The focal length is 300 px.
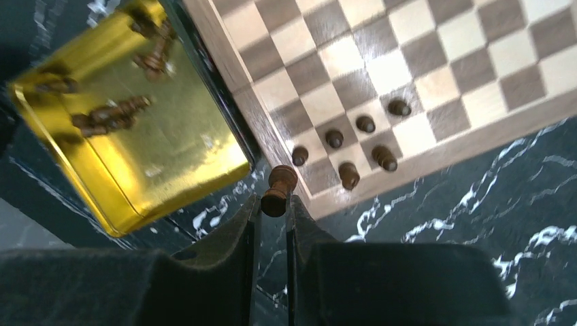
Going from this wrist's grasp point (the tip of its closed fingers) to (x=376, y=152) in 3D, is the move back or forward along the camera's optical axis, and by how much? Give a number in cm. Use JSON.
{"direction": "forward", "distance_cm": 11.1}

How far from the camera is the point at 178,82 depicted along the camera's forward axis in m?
0.288

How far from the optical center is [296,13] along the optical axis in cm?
24.0

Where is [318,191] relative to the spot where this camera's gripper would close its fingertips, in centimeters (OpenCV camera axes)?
(3.6, 0.7, 13.4)

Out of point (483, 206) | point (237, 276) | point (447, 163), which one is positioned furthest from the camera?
point (483, 206)

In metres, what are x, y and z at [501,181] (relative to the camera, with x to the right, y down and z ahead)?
(0.209, 0.015, 0.288)

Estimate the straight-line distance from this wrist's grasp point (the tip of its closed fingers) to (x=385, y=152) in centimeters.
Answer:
13.8

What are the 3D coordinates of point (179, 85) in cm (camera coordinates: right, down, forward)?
(-10.7, -7.9, 28.9)

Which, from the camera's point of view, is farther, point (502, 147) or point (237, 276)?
point (502, 147)

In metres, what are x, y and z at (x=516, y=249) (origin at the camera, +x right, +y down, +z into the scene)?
(0.239, 0.088, 0.306)

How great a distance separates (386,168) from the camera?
0.231m

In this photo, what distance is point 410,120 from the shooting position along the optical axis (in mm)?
256

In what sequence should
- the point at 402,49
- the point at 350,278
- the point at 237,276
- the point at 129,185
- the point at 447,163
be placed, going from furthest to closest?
the point at 129,185
the point at 447,163
the point at 402,49
the point at 237,276
the point at 350,278

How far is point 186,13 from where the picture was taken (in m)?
0.254

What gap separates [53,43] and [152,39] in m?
0.110

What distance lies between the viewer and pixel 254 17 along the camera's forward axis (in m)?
0.244

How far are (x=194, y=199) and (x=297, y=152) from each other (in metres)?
0.110

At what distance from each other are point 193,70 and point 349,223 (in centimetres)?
22.2

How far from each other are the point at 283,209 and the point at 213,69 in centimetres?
16.9

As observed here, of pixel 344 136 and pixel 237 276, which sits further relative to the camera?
pixel 344 136

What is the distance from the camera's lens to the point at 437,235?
1.019 ft

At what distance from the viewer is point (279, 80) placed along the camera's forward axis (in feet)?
0.842

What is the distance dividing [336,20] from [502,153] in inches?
7.92

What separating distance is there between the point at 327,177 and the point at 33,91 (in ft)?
0.926

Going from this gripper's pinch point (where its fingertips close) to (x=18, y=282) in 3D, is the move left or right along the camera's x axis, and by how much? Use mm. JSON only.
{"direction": "left", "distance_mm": 22}

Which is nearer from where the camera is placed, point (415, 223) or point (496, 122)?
point (496, 122)

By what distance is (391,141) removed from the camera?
262mm
